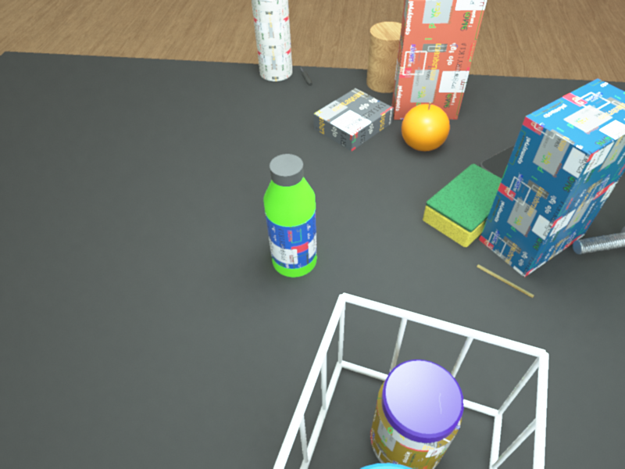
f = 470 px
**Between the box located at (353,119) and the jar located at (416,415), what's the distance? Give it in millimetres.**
436

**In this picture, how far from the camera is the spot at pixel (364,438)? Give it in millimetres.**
401

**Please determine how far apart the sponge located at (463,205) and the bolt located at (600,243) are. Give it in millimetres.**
146

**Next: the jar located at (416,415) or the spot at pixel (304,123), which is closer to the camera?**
jar located at (416,415)

